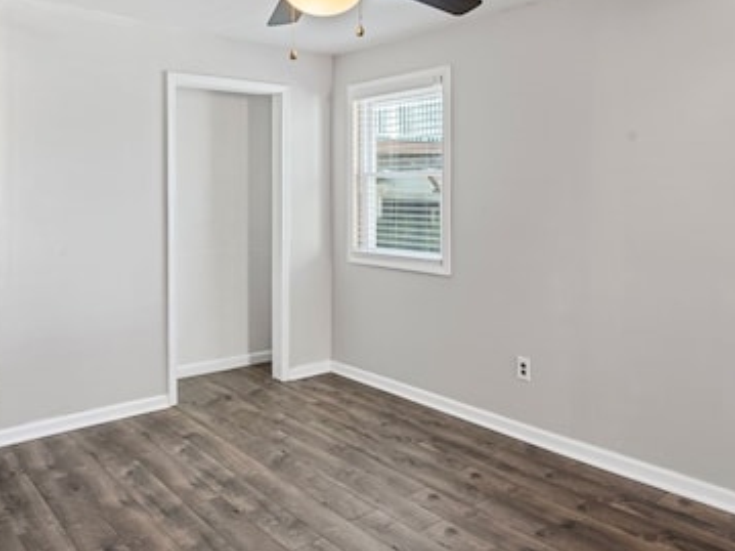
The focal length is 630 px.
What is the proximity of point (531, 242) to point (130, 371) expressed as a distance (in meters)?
2.59

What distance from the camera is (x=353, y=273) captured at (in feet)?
15.8

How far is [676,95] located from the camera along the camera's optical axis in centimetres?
302

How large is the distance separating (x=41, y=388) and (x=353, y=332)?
2.22 m

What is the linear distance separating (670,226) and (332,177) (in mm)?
2547

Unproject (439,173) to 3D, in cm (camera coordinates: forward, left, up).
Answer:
(419, -47, 69)

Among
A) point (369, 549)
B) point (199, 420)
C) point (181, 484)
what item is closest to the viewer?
point (369, 549)

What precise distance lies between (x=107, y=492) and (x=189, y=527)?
549 millimetres

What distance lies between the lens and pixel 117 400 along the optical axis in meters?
3.90

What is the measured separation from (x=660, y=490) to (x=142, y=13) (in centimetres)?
378

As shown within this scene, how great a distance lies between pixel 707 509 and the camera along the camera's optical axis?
3052mm

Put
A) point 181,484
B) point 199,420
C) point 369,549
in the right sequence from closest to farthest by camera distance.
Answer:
1. point 369,549
2. point 181,484
3. point 199,420

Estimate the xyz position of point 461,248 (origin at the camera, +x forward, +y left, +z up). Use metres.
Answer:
(4.05, -0.59, 0.18)

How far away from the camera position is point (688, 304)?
3.09m

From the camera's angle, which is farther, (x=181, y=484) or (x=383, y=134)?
(x=383, y=134)

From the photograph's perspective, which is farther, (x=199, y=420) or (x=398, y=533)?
(x=199, y=420)

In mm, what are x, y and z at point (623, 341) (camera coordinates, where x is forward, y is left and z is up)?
(3342, -1282, -316)

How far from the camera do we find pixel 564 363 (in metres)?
3.59

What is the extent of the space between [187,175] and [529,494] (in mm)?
3205

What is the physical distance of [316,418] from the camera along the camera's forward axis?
159 inches

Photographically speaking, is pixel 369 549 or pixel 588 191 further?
pixel 588 191

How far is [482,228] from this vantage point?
3918 mm

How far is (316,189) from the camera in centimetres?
483
